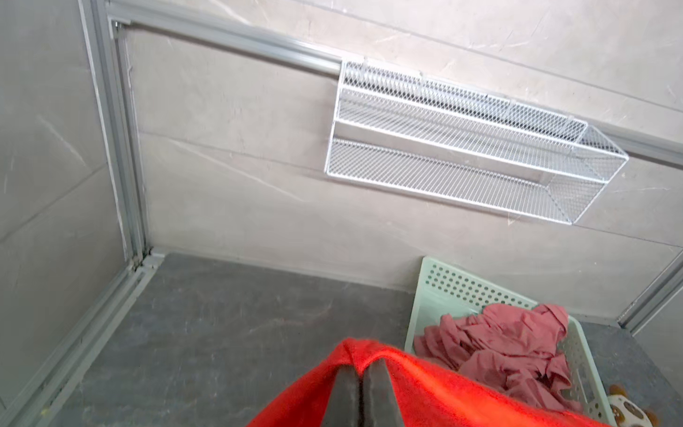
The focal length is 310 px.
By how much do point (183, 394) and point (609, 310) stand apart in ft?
3.174

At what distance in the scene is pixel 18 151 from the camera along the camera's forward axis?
0.407 m

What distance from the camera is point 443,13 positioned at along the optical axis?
0.446 metres

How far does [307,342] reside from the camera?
0.575 metres

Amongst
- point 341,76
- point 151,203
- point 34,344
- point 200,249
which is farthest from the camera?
point 200,249

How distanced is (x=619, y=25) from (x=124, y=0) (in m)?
0.729

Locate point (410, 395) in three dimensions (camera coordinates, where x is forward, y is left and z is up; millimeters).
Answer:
(103, -23, -55)

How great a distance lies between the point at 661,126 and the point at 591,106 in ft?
0.495

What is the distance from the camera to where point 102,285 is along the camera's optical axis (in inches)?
24.53

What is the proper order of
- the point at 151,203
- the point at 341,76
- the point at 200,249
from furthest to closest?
the point at 200,249 > the point at 151,203 > the point at 341,76

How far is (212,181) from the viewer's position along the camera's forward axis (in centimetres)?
62.1

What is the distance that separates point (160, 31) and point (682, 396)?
1236 millimetres

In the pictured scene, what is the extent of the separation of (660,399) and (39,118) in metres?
1.159

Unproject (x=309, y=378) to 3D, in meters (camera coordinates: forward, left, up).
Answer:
(0.098, 0.009, -0.046)

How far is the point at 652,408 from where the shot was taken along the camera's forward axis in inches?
23.51

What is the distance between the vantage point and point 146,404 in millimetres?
463

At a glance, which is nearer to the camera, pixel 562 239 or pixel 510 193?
pixel 510 193

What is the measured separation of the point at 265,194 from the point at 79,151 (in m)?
0.282

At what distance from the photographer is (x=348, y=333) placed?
1.983 ft

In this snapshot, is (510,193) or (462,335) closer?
(510,193)

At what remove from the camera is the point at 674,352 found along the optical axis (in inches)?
27.36

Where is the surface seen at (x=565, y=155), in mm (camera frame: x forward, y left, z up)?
(498, -377, 92)

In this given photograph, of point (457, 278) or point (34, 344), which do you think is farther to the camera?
point (457, 278)
